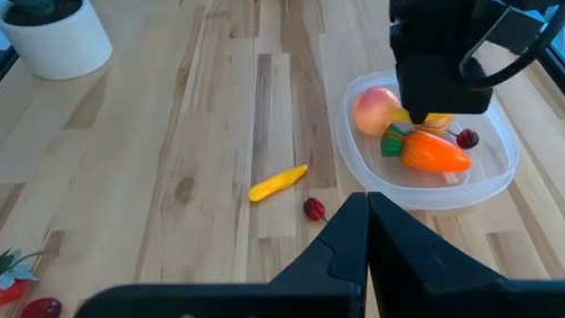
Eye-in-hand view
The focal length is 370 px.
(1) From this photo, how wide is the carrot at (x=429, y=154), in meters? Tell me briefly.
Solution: The carrot at (x=429, y=154) is roughly 0.036 meters across.
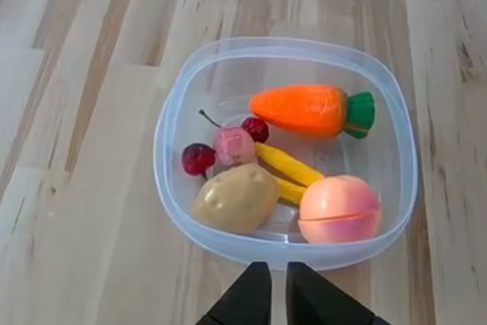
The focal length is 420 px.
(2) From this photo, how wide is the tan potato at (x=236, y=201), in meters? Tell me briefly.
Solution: The tan potato at (x=236, y=201) is roughly 0.047 meters across.
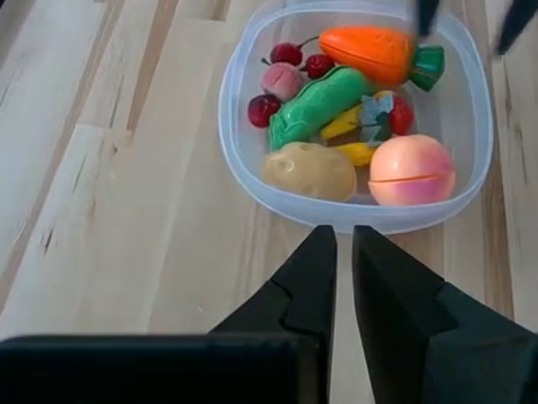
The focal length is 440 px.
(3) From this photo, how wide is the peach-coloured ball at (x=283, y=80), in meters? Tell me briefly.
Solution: The peach-coloured ball at (x=283, y=80) is roughly 0.027 meters across.
